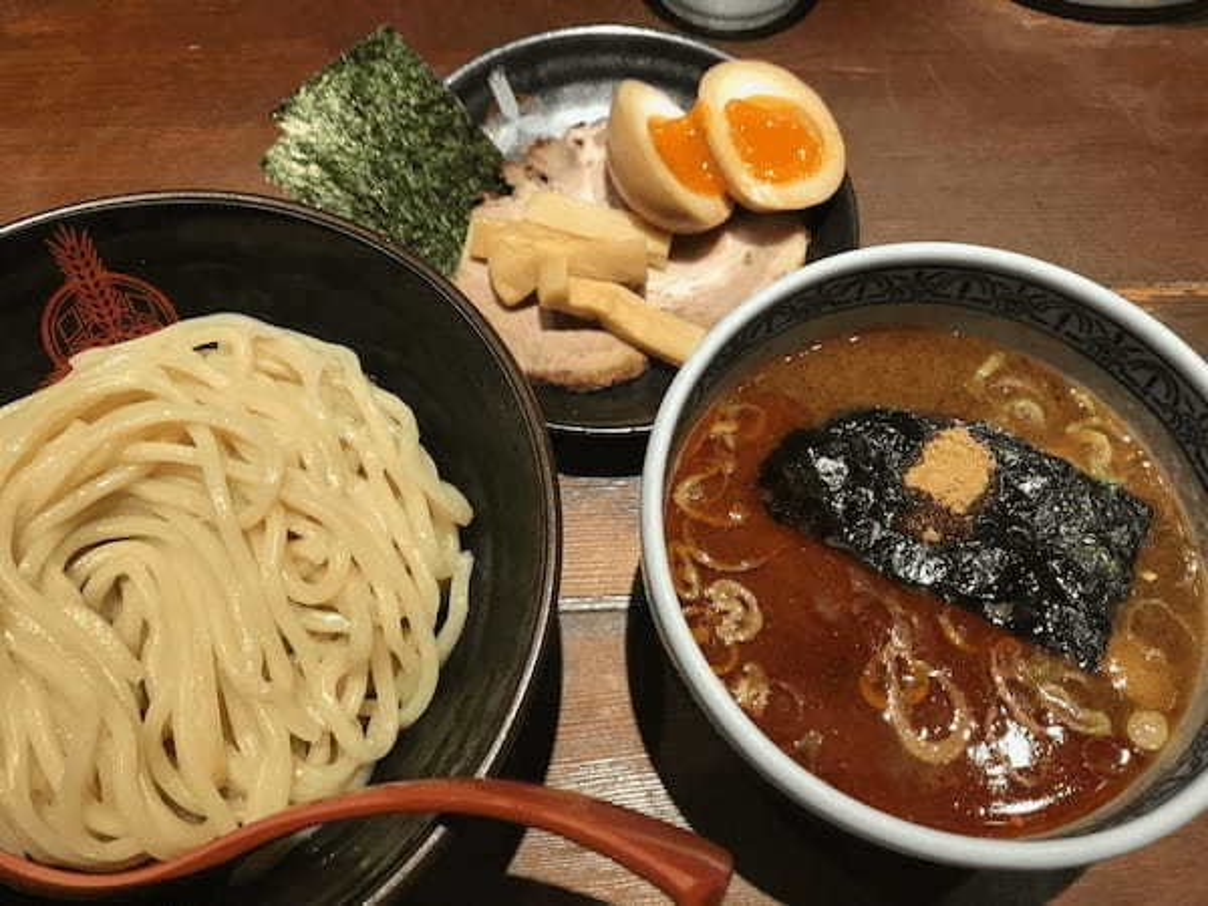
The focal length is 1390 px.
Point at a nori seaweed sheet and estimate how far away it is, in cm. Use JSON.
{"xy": [993, 550], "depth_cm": 35.7}
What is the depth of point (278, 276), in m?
0.413
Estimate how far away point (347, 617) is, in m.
0.384
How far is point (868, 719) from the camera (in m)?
0.341
